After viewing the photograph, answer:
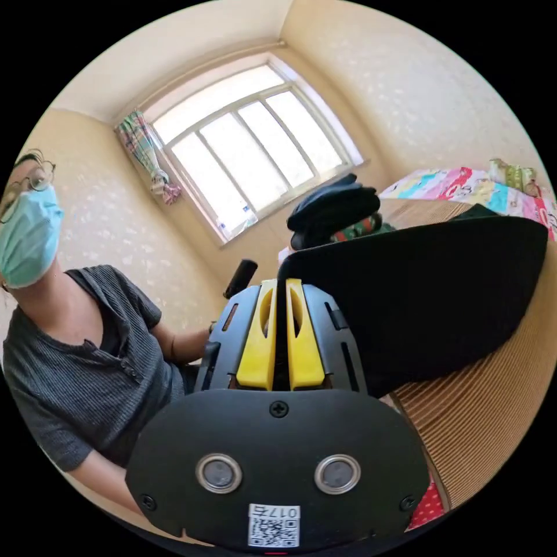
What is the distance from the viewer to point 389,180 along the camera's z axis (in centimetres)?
145.9

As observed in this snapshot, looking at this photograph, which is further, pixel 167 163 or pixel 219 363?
pixel 167 163

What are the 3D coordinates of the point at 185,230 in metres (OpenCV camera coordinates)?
(-1.060, -0.606, 1.589)

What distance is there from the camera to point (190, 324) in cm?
105.8

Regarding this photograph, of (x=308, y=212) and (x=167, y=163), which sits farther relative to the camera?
(x=167, y=163)

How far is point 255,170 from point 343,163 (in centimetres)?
103.8

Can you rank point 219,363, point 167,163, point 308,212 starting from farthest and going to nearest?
1. point 167,163
2. point 308,212
3. point 219,363

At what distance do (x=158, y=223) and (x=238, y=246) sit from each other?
0.882 m

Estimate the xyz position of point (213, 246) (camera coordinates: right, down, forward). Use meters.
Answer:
(-0.740, -0.420, 1.687)

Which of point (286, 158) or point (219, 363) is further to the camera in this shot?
point (286, 158)

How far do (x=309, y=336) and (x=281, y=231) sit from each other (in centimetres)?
169.8

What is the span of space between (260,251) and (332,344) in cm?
172.3

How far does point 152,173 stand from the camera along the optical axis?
117.4 cm

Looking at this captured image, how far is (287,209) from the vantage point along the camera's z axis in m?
1.598

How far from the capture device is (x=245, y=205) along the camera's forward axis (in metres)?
1.662

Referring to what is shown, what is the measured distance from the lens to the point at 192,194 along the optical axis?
4.941 feet

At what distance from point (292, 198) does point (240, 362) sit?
1787 mm

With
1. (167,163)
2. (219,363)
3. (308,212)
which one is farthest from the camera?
(167,163)

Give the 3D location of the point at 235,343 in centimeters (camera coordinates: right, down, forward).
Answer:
(-2.1, 2.8, 7.3)

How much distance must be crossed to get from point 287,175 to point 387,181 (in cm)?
120.9

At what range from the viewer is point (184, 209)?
150.1 cm

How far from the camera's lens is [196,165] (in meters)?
1.444

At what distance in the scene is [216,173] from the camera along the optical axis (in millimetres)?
1508
